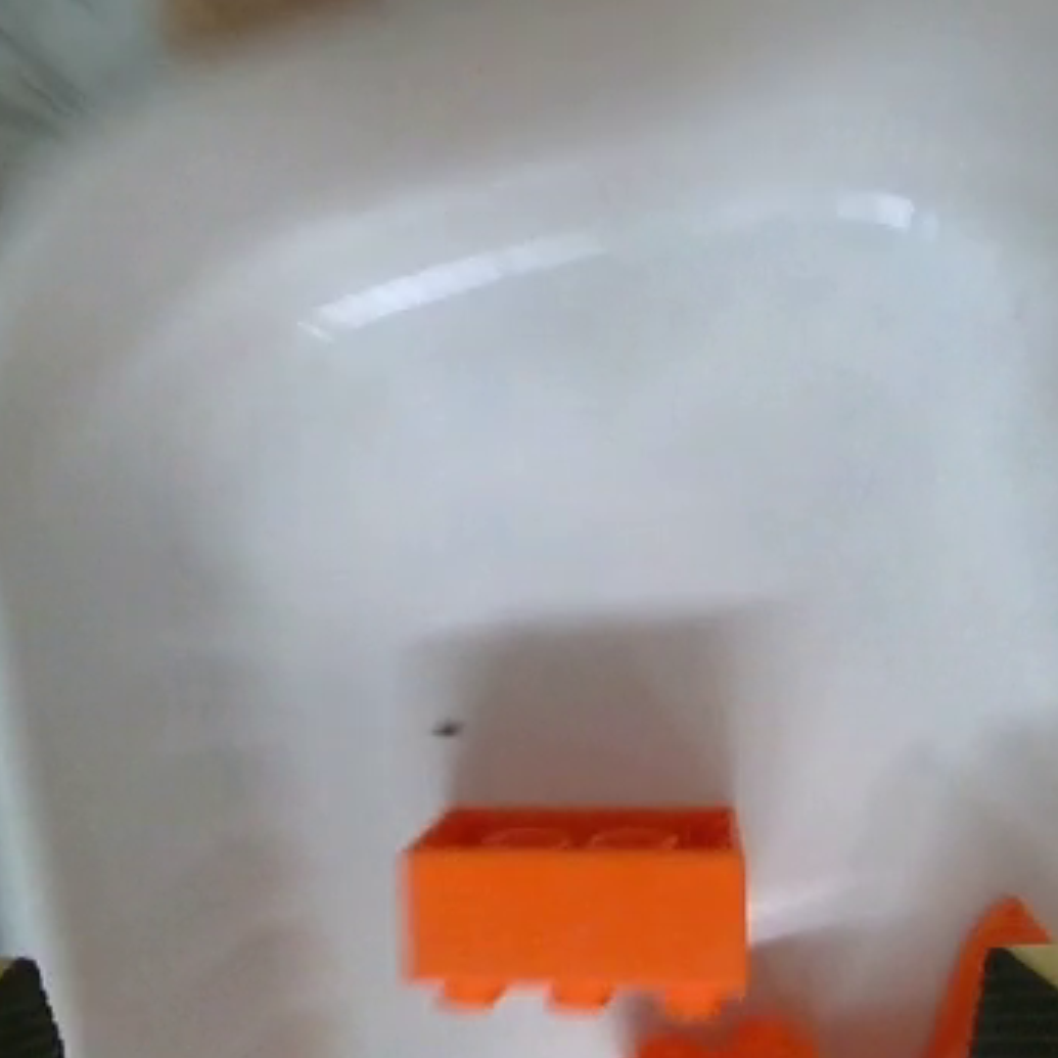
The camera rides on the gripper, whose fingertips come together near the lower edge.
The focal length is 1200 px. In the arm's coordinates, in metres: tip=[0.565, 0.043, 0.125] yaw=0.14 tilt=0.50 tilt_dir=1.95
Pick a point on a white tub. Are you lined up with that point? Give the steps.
White tub: pixel (124, 590)
Spot straight below the gripper: (583, 833)
Error right in the image ≈ -0.062 m
Error up in the image ≈ 0.035 m
Image right, in the arm's axes = (cos(yaw), sin(yaw)) = (cos(0.14), sin(0.14)) = (0.990, 0.140)
Image up, in the arm's axes = (-sin(yaw), cos(yaw)) = (-0.140, 0.990)
Move = error right · image right + error up · image up = -0.062 · (0.990, 0.140) + 0.035 · (-0.140, 0.990) = (-0.066, 0.026) m
New position = tip + move = (0.565, 0.043) + (-0.066, 0.026) = (0.499, 0.069) m
Distance to move = √((-0.066)² + 0.026²) = 0.071 m
Lined up (within 0.02 m)? 0.071 ≥ 0.02, so no
